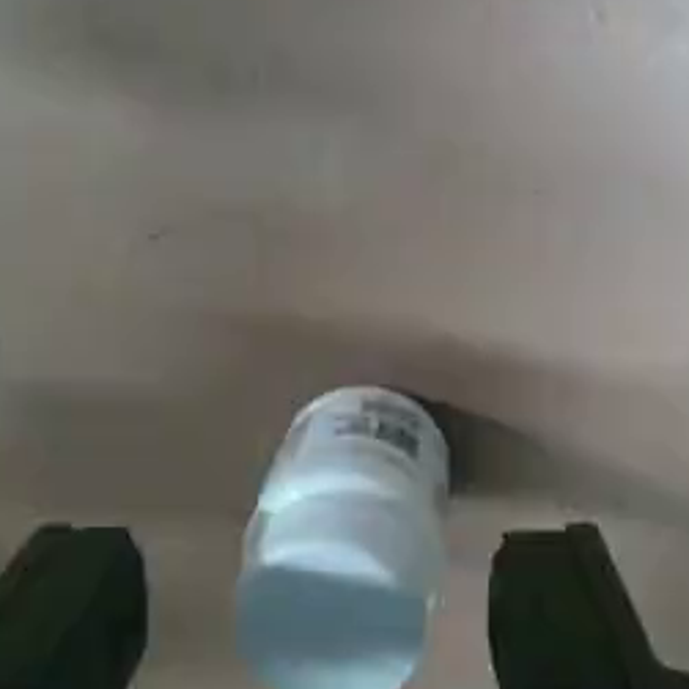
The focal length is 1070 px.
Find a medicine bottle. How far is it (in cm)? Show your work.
Position in the image: (344, 553)
Opposite edges: (246, 536), (442, 564)
Apparent span = √((442 − 246)² + (564 − 536)²) = 198 px
Physical span ≈ 3.0 cm
Depth = focal length × physical span / apparent span = 1070 × 3.0 / 198 = 16.2 cm
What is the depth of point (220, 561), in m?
0.219
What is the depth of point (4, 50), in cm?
19.6
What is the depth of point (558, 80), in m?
0.189
